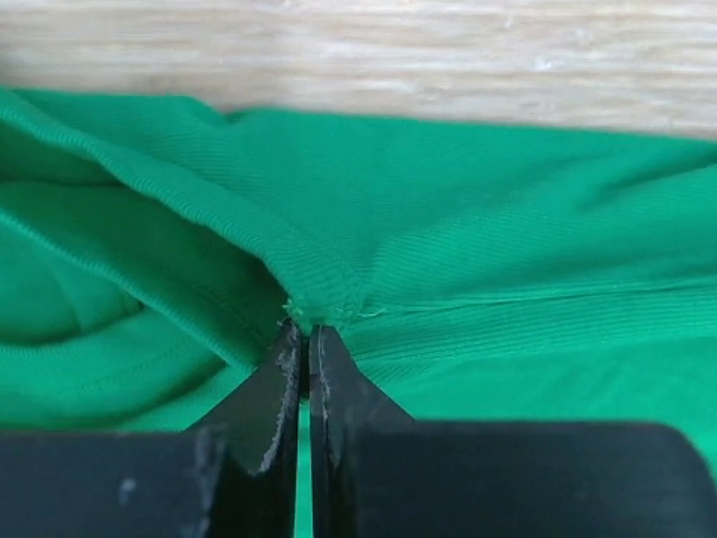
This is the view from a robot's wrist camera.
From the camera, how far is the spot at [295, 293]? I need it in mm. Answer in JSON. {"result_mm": 177}
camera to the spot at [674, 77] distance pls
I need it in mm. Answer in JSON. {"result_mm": 250}
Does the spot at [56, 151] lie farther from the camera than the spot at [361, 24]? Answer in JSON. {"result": false}
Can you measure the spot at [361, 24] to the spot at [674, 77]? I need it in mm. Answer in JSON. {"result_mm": 133}
